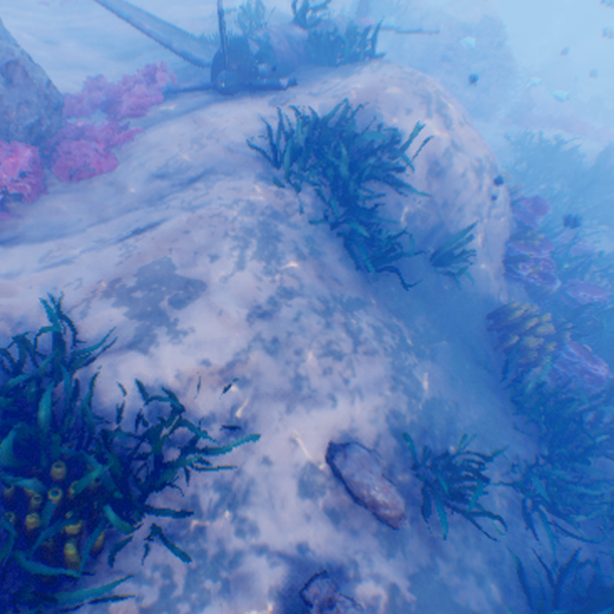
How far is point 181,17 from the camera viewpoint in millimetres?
18480

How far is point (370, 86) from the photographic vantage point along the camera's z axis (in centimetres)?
1142

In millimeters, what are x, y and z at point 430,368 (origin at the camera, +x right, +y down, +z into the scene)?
(1964, 1037, 9201)

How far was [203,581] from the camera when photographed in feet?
18.2

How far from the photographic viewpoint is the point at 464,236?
10.4 meters

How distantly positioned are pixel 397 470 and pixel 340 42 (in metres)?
10.1

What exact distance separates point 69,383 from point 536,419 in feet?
26.2

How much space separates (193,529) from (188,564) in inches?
15.4

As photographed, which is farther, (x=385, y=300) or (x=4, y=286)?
(x=385, y=300)

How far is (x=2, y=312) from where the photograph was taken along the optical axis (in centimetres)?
732

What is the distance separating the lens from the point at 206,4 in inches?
756

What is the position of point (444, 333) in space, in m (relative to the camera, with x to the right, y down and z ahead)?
(2.35, 0.50, 9.99)

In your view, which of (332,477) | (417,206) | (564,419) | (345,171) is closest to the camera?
(332,477)

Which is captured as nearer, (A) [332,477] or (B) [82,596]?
(B) [82,596]

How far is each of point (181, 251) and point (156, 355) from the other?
5.92ft

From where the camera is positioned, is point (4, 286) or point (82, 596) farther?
point (4, 286)

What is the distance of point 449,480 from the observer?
308 inches

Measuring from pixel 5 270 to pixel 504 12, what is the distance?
291ft

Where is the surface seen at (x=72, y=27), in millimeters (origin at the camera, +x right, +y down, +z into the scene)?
(-8712, -10326, 19032)

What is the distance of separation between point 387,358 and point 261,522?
11.0 ft

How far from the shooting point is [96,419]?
627cm

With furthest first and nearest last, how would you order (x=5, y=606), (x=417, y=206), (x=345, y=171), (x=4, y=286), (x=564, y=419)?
1. (x=417, y=206)
2. (x=564, y=419)
3. (x=345, y=171)
4. (x=4, y=286)
5. (x=5, y=606)

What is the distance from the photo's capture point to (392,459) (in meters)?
7.75
